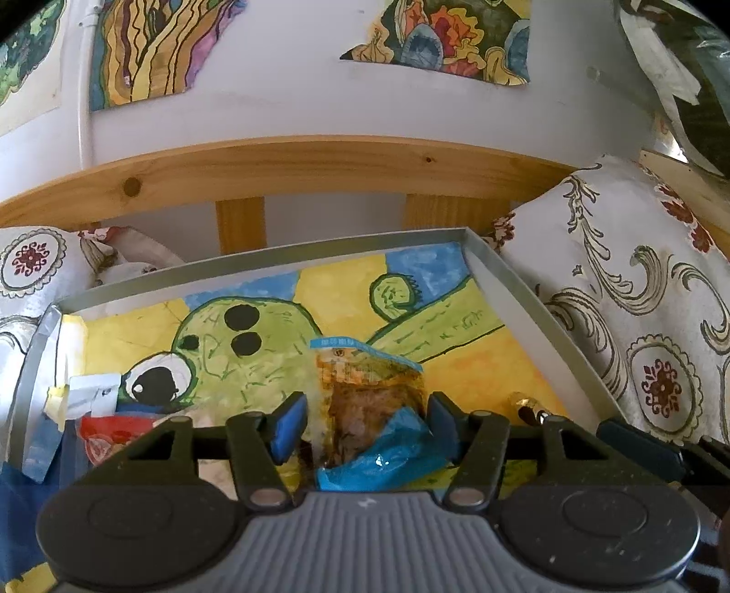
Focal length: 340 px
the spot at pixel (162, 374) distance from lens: 185 mm
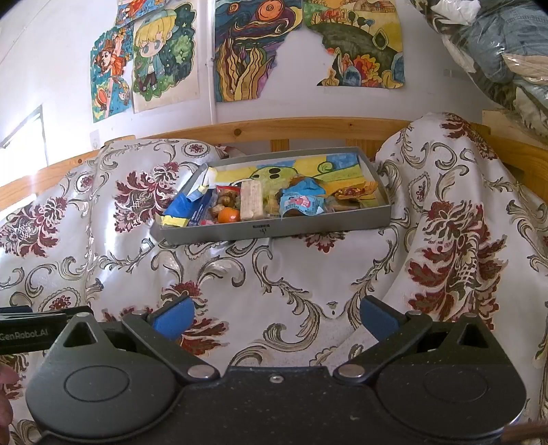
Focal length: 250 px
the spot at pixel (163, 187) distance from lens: 464 mm
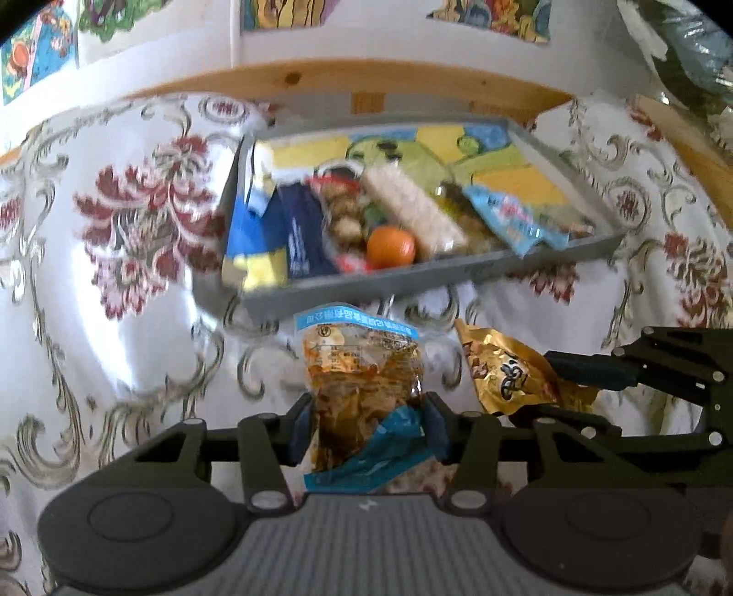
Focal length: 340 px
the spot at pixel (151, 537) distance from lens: 39 mm
